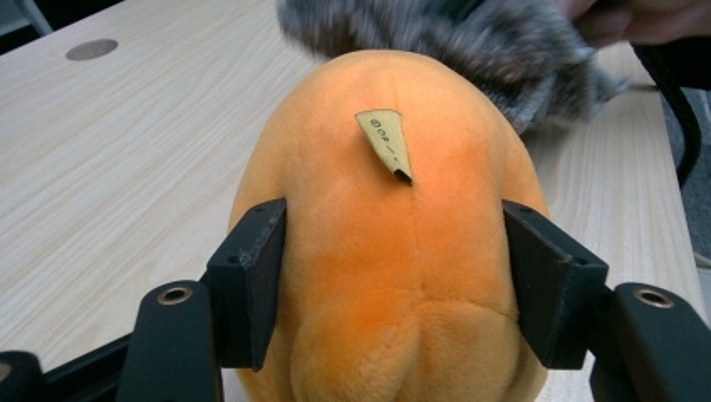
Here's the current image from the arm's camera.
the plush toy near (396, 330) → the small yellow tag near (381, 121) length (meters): 0.043
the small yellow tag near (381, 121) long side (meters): 0.017
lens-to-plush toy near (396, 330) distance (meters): 0.067
